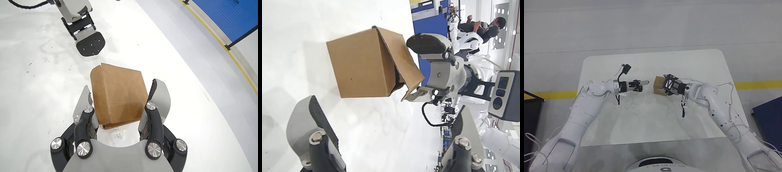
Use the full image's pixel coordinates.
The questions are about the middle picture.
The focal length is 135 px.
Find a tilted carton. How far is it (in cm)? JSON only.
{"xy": [359, 67], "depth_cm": 17.4}
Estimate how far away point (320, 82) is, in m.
0.171
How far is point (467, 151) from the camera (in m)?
0.078
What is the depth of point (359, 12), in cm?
24.3
